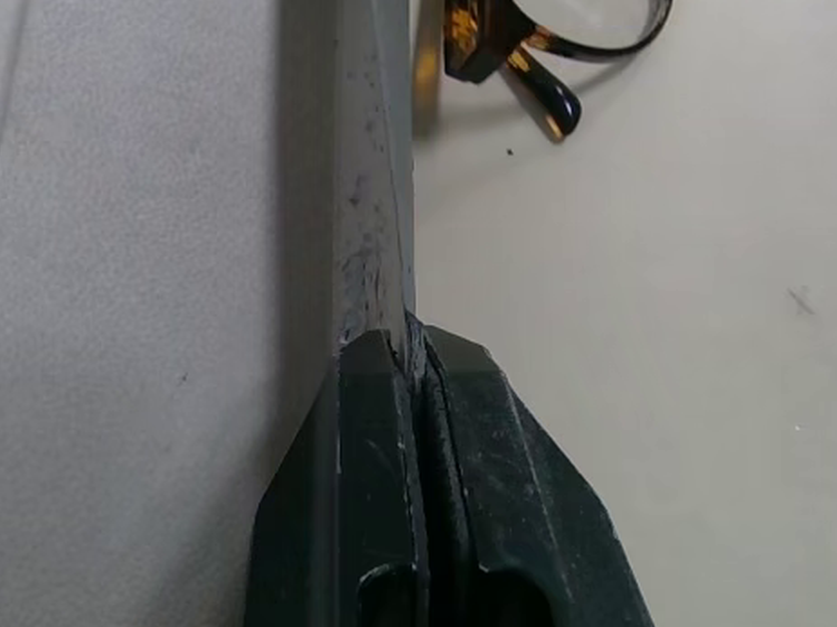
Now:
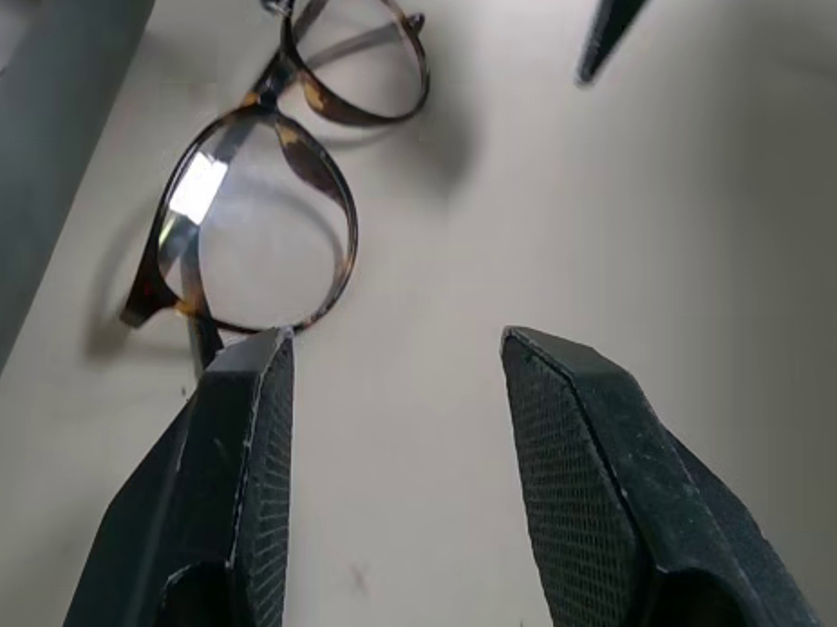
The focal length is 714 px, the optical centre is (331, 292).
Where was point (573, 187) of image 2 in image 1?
out of view
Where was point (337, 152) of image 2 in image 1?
out of view
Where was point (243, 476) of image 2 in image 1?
on the gripper
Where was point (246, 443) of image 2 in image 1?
on the gripper
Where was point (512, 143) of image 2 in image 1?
out of view
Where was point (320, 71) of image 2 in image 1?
out of view
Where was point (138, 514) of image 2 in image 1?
on the gripper
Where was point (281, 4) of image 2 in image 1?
out of view
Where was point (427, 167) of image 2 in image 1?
out of view
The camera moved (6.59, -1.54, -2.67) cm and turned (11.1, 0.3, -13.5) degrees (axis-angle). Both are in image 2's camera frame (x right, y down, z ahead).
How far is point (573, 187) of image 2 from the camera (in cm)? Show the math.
Same point in image 1: out of view, so can't triangulate
Depth by eye ≈ 18.1 cm
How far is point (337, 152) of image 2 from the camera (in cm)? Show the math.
Same point in image 1: out of view, so can't triangulate
Depth by eye ≈ 18.4 cm
